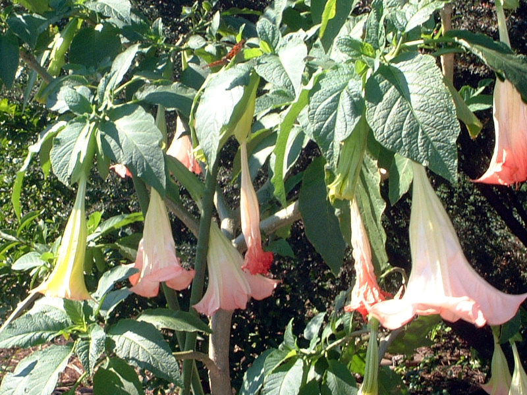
Please tell me the depth of the large green leaf seen at (414,113) as seen from the camera. (in mm) No need to be exact.
The large green leaf seen at (414,113) has a depth from the camera of 925 mm.
Please tell me the depth of the flower tube seen at (251,222) as seen from the camera. (in mm) No need to be exact.
The flower tube seen at (251,222) has a depth from the camera of 1192 mm.
Please tell me the depth of the angel's trumpet flower seen at (70,256) as seen from the camera. (in mm) No need to be exact.
The angel's trumpet flower seen at (70,256) has a depth from the camera of 1208 mm.
Please tell me the depth of the spot at pixel (431,4) as seen from the camera. (in mm) No need to be exact.
The spot at pixel (431,4) has a depth from the camera of 1013 mm.
Please tell me the depth of the spot at pixel (439,112) as seen from the camera. (in mm) No need to be exact.
The spot at pixel (439,112) has a depth from the camera of 914 mm.
Please tell me the depth of the spot at pixel (392,130) as seen from the camera. (in mm) No need to be exact.
The spot at pixel (392,130) has a depth from the camera of 920 mm.
